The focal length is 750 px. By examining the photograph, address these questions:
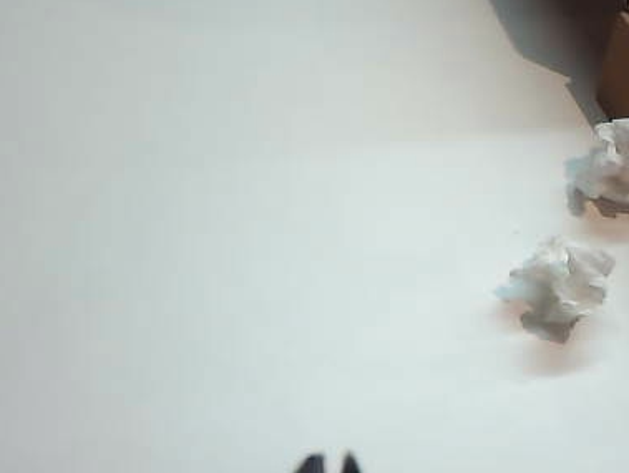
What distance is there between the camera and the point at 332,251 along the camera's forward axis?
36.1 centimetres

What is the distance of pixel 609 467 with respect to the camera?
0.288m

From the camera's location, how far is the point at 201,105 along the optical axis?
43.2 cm

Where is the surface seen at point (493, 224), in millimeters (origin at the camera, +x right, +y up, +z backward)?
(90, 5, -371)

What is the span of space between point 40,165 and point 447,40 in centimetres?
25.3

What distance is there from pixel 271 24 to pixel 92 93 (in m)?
0.122

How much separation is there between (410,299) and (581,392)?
0.273 ft

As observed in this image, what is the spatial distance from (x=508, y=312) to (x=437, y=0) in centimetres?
26.5

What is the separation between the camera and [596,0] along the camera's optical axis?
0.512 metres

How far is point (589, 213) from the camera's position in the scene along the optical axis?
0.376 metres

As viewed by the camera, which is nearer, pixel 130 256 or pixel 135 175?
pixel 130 256

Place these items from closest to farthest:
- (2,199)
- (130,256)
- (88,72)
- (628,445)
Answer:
(628,445)
(130,256)
(2,199)
(88,72)

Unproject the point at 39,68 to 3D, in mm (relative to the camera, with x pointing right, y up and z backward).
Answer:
(-158, 98, -453)

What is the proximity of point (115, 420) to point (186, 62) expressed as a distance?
23.2 cm

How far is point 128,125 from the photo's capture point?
1.380 ft

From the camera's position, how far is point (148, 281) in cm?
35.1

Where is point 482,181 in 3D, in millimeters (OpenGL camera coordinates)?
(89, 29, -391)

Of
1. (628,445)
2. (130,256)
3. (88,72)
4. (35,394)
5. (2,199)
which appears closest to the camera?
(628,445)

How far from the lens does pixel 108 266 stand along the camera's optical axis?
14.02 inches

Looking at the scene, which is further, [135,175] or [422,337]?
[135,175]

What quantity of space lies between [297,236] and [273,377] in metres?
0.077

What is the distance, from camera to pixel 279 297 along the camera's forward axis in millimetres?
343

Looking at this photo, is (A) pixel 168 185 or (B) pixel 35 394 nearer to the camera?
(B) pixel 35 394
